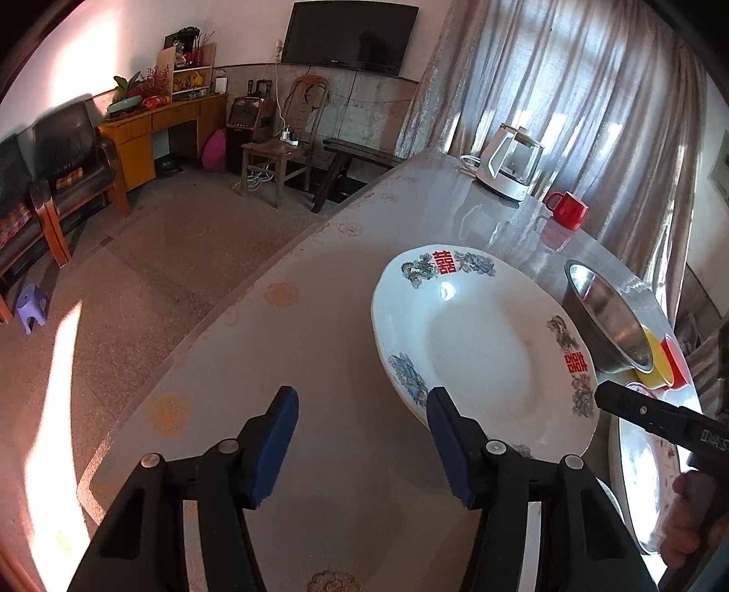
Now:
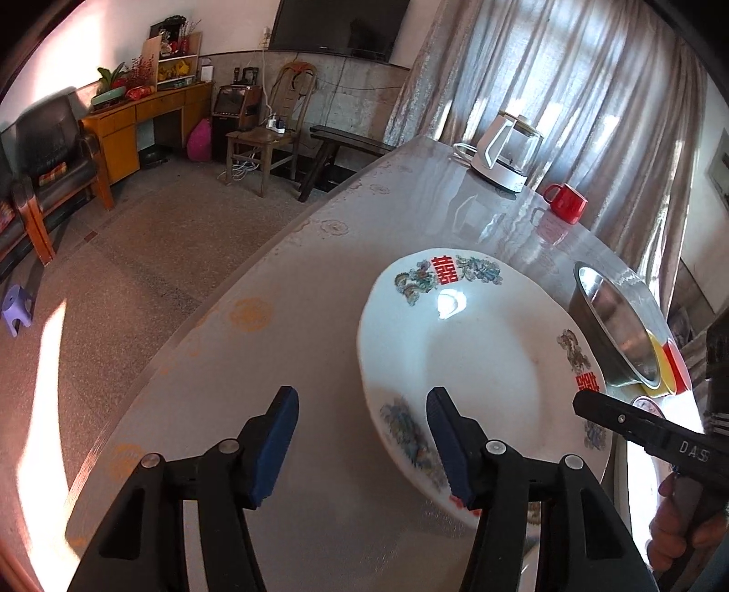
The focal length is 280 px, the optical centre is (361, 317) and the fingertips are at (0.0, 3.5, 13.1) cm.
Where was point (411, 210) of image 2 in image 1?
[421, 218]
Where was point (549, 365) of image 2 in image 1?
[540, 347]
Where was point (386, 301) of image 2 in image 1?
[394, 282]
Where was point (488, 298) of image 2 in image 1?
[483, 287]
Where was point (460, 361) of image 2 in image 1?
[458, 338]
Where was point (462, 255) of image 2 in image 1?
[459, 251]
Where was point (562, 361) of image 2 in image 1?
[551, 343]
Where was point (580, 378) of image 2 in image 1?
[568, 357]
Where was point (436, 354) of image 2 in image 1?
[437, 330]
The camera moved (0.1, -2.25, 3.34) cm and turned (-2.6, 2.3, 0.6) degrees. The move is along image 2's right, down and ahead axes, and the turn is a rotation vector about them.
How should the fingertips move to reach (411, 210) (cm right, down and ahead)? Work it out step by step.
Match in image 1: (421, 218)
Lens distortion: small
Corrected for the turn = (421, 218) rotated by (2.6, -2.3, -0.6) degrees = (409, 204)
Shift in y = 204 - 210 = -6 px, too small to triangulate
Depth by eye ≈ 30.1 cm
Right of the camera ≈ 5.7 cm
Down from the camera ≈ -12.3 cm
From the fingertips = (right, down, depth) - fingertips = (5.7, -12.3, 30.1) - (0.0, 3.5, 13.1) = (5.7, -15.8, 17.0) cm
Is that point where the fingertips would close? no
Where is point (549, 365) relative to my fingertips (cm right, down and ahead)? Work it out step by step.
Match in image 1: (540, 347)
Lens distortion: too large to triangulate
Depth by eye ≈ 17.4 cm
Right of the camera ≈ 14.2 cm
Down from the camera ≈ 3.6 cm
From the fingertips = (right, down, depth) - fingertips = (14.2, 3.6, 17.4) - (0.0, 3.5, 13.1) = (14.2, 0.1, 4.3) cm
Is that point where the fingertips would close? no
